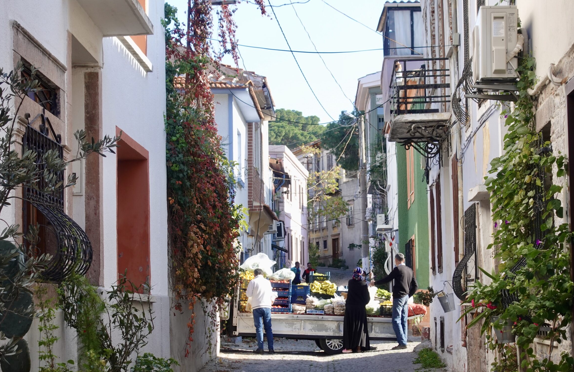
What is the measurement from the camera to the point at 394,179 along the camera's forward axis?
2674 cm

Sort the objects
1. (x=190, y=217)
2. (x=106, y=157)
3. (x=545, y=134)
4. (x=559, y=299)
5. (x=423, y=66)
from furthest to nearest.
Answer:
(x=423, y=66) → (x=190, y=217) → (x=106, y=157) → (x=545, y=134) → (x=559, y=299)

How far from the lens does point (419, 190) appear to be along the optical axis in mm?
17780

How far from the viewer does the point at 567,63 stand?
5301 mm

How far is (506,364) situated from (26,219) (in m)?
4.37

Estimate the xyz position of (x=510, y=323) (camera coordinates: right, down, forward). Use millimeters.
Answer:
(1730, 1064, 5826)

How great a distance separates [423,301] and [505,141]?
863 centimetres

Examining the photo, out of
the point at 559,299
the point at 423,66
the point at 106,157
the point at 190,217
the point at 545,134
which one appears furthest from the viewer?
the point at 423,66

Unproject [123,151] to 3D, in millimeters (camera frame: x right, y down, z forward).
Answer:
(-1943, -405, 8925)

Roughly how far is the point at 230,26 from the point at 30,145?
700 centimetres

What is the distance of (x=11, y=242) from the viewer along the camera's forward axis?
12.8ft

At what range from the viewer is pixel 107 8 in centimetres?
686

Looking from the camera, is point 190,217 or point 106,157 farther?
point 190,217

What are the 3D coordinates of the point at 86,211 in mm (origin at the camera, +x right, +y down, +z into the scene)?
(-1922, 242, 7211)

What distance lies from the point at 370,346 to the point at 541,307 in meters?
11.5

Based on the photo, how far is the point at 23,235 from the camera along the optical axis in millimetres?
3687

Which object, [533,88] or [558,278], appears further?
[533,88]

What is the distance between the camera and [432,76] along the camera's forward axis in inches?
454

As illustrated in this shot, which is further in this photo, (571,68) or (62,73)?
(62,73)

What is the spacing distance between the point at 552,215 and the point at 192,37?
740 cm

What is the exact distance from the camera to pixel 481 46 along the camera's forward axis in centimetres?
648

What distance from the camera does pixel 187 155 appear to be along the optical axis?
36.6 ft

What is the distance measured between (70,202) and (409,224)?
15.8 metres
